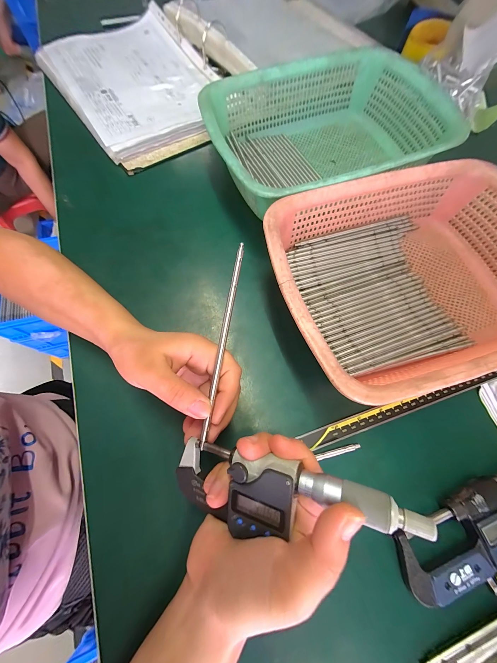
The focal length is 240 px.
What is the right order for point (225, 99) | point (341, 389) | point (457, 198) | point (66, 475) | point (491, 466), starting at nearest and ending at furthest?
point (341, 389) → point (491, 466) → point (66, 475) → point (457, 198) → point (225, 99)

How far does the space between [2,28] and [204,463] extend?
217.9 centimetres

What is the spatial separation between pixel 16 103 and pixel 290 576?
1620mm

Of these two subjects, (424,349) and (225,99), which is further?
(225,99)

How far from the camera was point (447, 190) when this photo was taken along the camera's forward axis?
0.30 metres

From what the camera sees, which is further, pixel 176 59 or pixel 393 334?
pixel 176 59

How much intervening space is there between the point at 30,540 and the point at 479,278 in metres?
0.56

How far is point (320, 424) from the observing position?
240 mm

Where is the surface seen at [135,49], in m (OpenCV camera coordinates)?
(-0.198, -0.493, 0.421)

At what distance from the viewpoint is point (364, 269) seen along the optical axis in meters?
0.29

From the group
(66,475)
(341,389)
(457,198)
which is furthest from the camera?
(457,198)

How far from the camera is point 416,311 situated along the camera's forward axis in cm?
27.4

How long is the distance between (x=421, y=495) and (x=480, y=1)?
770 mm

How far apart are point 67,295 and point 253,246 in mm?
213

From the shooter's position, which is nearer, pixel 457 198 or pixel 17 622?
pixel 17 622

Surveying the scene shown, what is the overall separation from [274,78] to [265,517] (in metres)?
0.50

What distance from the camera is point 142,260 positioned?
304 millimetres

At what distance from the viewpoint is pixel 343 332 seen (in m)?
0.26

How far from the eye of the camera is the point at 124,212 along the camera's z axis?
12.83 inches

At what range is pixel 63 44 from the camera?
40.1 centimetres

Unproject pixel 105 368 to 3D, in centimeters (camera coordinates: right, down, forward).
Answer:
(-14.6, 3.8, 24.6)

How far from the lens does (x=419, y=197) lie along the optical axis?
0.30 meters

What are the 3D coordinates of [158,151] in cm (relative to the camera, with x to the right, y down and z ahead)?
(-13.4, -26.8, 35.9)
